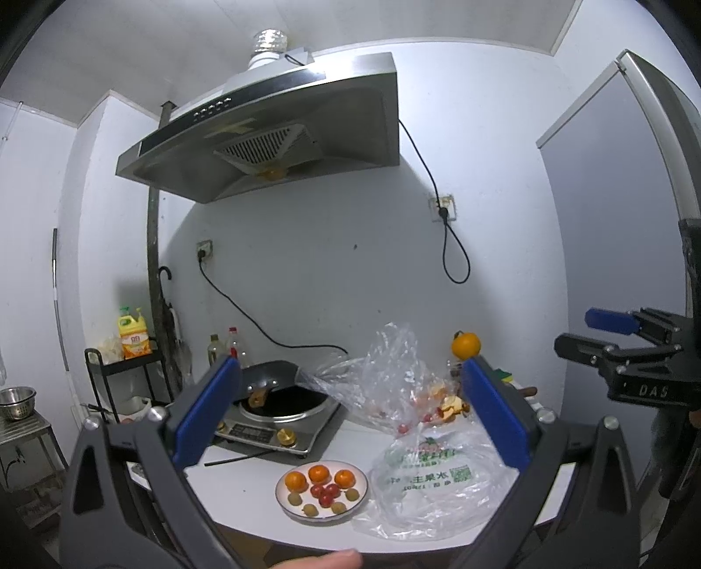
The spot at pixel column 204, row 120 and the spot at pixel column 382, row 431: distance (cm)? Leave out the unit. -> 93.1
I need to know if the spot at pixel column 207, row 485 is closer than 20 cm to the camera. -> no
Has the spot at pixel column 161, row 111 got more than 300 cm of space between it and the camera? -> no
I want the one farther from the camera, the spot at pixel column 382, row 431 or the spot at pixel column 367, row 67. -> spot at pixel column 382, row 431
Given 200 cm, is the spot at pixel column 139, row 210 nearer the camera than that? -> yes
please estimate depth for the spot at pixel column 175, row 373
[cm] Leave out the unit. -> 104.6
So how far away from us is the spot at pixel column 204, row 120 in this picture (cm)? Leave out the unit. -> 50.4
